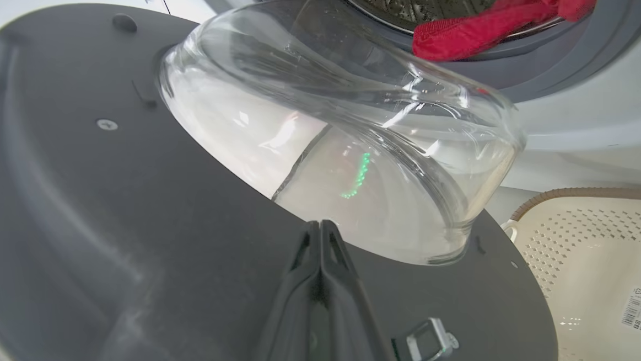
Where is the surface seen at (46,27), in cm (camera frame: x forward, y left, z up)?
(12.3, 13.7, 7.7)

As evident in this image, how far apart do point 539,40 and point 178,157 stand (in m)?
0.36

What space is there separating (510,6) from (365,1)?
17.5 cm

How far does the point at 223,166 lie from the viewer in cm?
11.9

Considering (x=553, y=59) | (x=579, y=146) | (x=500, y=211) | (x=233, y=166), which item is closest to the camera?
(x=233, y=166)

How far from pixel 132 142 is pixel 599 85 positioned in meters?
0.33

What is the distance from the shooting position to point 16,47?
0.10 metres

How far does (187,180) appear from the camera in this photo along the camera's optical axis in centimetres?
10.2

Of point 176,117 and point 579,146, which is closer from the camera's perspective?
point 176,117

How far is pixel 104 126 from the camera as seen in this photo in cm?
10.1

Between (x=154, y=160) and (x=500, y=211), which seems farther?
(x=500, y=211)

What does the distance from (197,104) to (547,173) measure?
492mm

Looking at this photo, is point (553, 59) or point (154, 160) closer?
point (154, 160)

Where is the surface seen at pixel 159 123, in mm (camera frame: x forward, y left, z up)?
(118, 72, 26)

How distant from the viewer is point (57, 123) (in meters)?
0.09

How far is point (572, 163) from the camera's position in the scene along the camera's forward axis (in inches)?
13.23

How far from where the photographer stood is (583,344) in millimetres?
372

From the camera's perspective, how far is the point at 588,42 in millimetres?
198

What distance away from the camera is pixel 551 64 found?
0.24 meters

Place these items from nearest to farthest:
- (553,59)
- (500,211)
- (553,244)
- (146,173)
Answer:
1. (146,173)
2. (553,59)
3. (553,244)
4. (500,211)

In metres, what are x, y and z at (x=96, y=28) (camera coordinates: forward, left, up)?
(0.143, 0.126, 0.086)

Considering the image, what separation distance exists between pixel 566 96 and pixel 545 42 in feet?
0.20

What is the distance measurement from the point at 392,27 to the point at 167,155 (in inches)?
14.78
